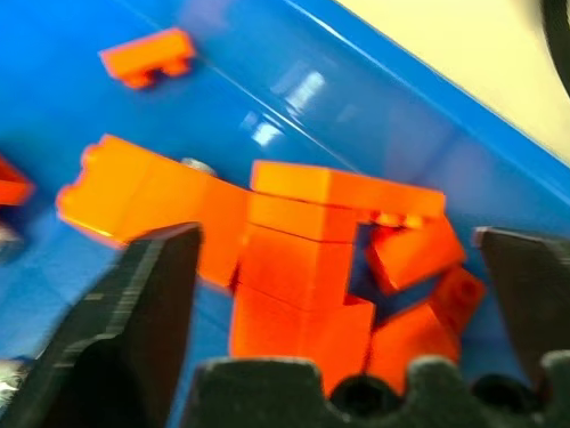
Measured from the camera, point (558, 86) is 0.197 m away.
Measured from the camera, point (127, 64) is 0.168 m away.
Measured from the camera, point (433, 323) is 0.143 m away.
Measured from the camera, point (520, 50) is 0.202 m away.
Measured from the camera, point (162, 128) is 0.175 m away.
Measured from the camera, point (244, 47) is 0.163 m away.
